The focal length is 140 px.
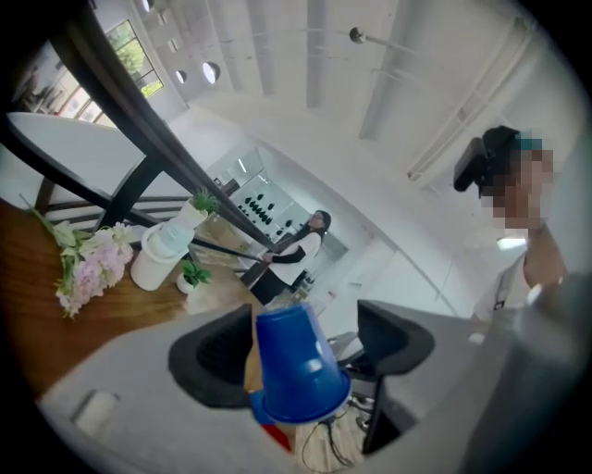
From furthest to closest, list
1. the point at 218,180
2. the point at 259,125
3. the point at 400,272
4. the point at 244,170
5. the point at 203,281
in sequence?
the point at 244,170, the point at 218,180, the point at 259,125, the point at 400,272, the point at 203,281

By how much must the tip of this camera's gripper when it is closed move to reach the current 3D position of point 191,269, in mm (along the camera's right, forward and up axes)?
(-315, 210, -42)

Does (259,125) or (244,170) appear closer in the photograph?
(259,125)

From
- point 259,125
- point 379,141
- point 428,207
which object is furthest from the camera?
point 259,125

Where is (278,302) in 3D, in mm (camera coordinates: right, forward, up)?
(-600, 3337, -1710)

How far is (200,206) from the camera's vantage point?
24.6 cm

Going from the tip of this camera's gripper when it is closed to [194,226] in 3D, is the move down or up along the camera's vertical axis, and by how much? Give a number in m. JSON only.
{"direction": "up", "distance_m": 0.073}

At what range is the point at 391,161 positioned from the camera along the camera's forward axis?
221.5 centimetres

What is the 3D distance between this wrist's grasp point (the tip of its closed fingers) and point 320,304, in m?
2.852

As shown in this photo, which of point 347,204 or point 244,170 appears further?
point 244,170

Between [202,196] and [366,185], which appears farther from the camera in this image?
[366,185]

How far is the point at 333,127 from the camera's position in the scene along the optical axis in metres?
2.470

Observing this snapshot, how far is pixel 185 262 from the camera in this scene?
0.321 meters

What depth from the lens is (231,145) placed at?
2.565 meters

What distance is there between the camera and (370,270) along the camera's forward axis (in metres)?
2.158

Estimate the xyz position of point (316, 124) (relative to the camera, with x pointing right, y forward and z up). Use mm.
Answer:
(300, 2483, 2330)

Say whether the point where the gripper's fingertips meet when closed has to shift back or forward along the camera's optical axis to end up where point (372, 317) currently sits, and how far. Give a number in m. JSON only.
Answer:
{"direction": "back", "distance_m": 0.044}

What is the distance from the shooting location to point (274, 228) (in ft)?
12.775

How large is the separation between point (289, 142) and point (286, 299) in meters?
3.911

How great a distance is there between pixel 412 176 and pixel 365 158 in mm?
909

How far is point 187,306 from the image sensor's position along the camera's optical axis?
0.954ft

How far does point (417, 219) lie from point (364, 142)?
1787mm

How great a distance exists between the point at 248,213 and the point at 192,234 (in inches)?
159.69

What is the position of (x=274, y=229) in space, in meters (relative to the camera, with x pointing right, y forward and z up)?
(-0.793, 3.884, 0.173)

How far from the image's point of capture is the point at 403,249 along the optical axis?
1715 millimetres

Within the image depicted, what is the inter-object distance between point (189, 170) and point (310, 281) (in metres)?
4.101

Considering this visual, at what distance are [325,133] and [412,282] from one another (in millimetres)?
2989
